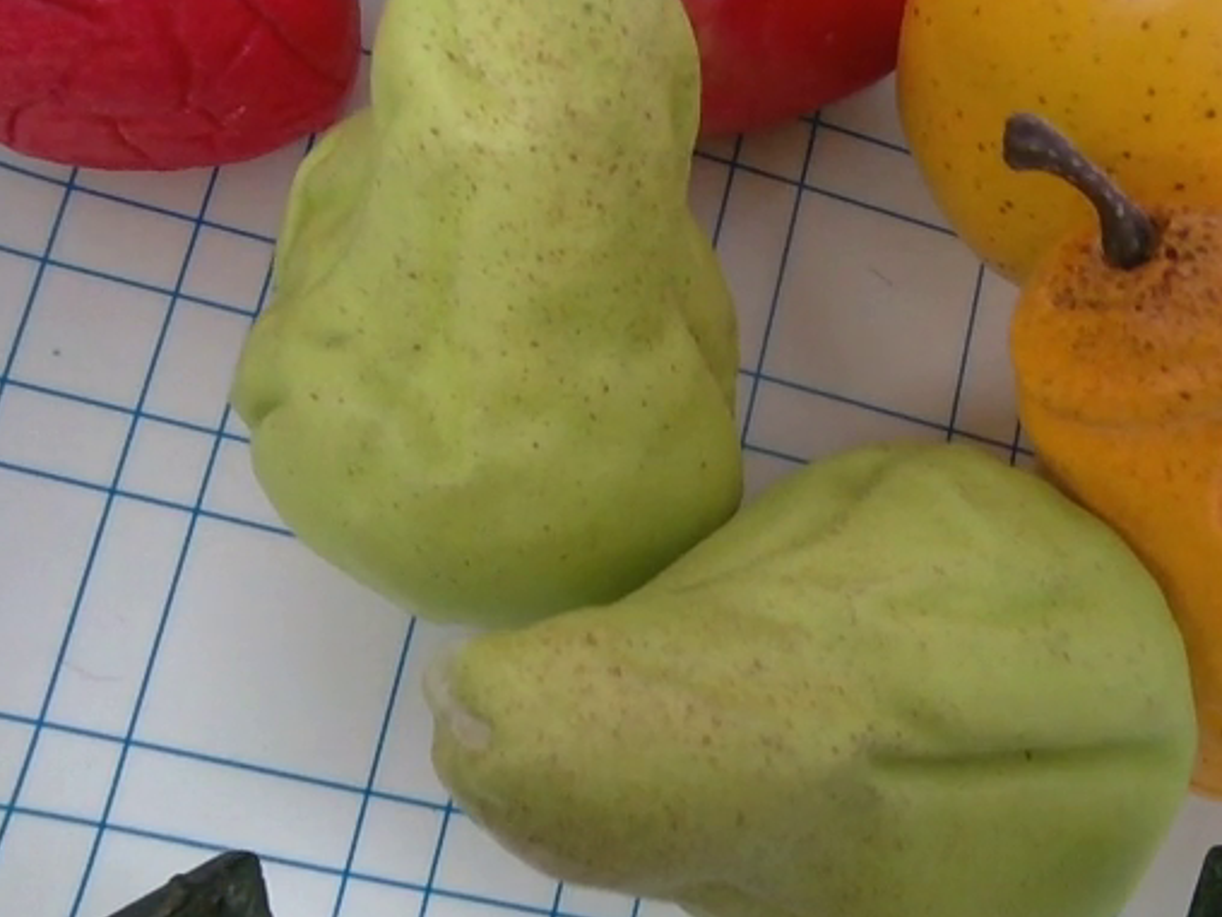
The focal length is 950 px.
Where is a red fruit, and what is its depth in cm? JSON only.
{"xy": [90, 73], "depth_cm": 11.0}
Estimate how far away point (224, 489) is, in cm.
14.4
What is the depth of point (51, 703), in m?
0.137
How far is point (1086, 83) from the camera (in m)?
0.108
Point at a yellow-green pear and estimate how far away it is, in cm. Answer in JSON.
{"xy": [881, 735], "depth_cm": 8.9}
